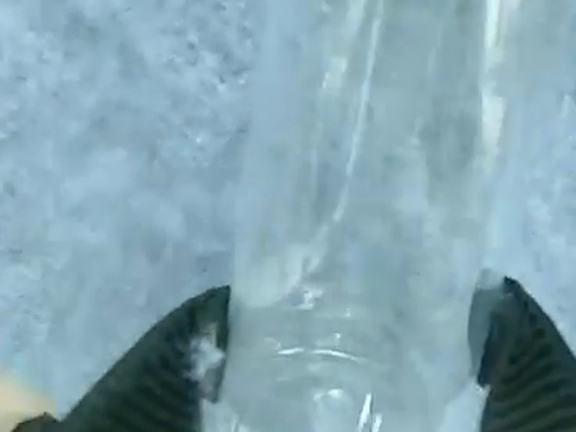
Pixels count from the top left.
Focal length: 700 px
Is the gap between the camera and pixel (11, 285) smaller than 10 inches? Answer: Yes
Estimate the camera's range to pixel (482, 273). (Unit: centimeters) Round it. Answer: 13 centimeters
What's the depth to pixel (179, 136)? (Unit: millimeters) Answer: 134 millimeters
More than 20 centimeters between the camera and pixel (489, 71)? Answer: No
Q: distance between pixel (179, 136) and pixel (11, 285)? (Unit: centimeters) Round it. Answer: 5 centimeters
